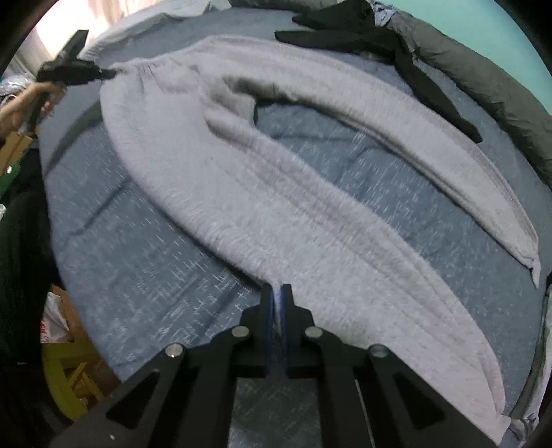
- nearer item, the spot at [135, 80] vs the spot at [132, 201]: The spot at [132, 201].
- depth reading for the spot at [319, 90]: 0.27 meters.
- Euclidean distance the spot at [135, 80] to the spot at [165, 302]: 0.46 meters.
- the spot at [271, 252] distance from viewpoint: 0.18 meters.
